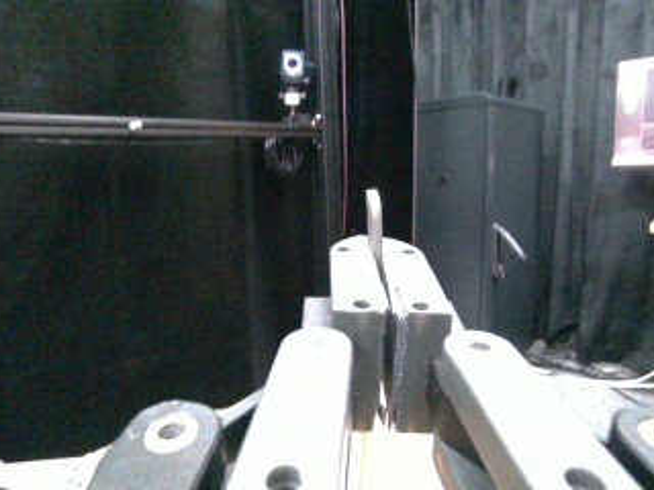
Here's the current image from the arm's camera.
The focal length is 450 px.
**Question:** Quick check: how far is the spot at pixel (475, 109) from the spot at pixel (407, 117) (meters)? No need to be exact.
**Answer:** 0.3

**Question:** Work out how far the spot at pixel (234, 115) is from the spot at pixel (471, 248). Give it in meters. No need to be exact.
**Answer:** 0.9

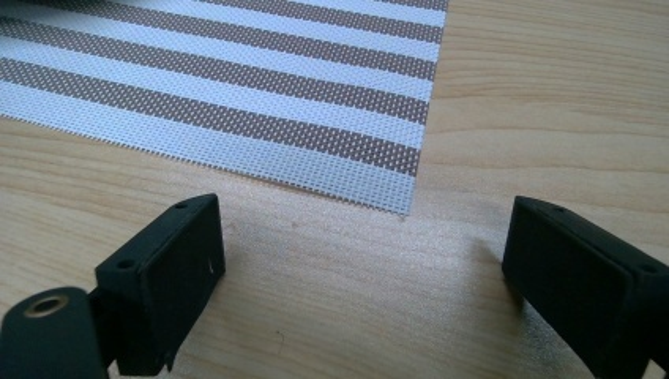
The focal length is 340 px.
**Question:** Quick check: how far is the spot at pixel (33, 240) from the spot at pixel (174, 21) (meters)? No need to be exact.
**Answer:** 0.1

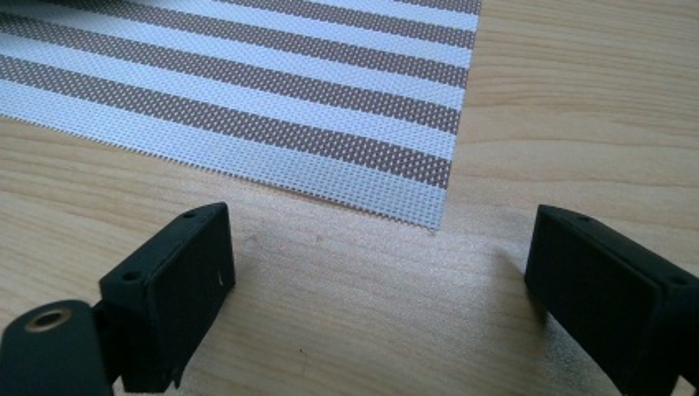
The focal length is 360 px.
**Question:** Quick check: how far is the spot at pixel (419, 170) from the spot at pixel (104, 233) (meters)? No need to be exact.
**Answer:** 0.1

